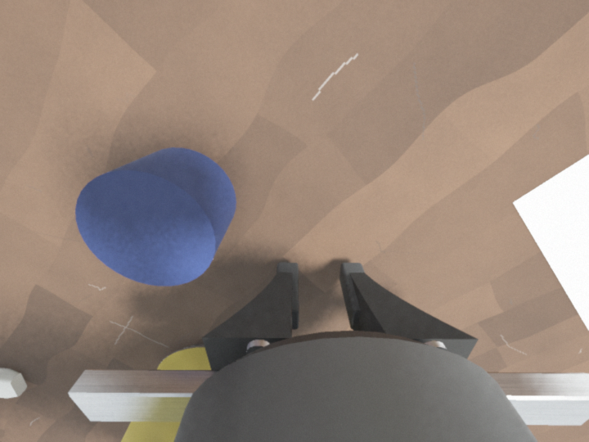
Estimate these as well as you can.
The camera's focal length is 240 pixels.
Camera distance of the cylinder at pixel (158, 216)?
roughly 2.6 inches
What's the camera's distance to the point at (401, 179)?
roughly 3.5 inches
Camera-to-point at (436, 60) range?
roughly 2.8 inches
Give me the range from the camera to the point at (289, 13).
roughly 2.6 inches
